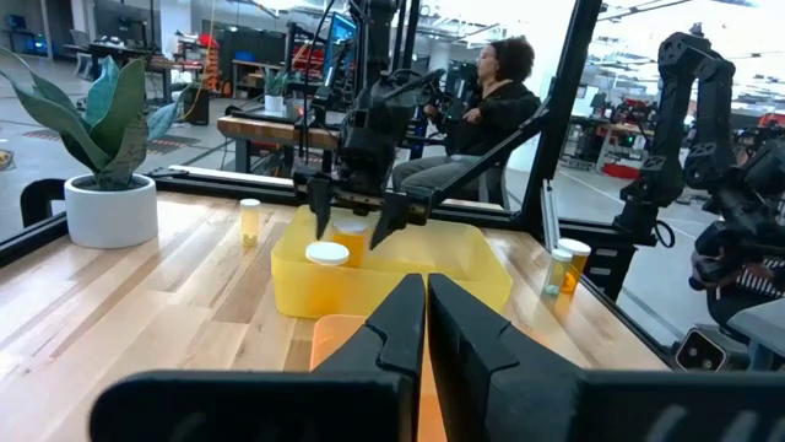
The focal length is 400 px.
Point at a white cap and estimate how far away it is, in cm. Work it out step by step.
Location: (328, 253)
Edge pixels: (306, 254), (348, 254)
Size in pixels = 348 − 306 = 42 px
True size ≈ 4.5 cm
Depth = focal length × true size ÷ size in pixels = 400 × 4.5 ÷ 42 = 42.9 cm
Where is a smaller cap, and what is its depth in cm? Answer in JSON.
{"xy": [562, 255], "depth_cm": 55.2}
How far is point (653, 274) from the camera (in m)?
3.048
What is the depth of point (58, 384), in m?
0.299
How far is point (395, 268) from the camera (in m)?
0.572
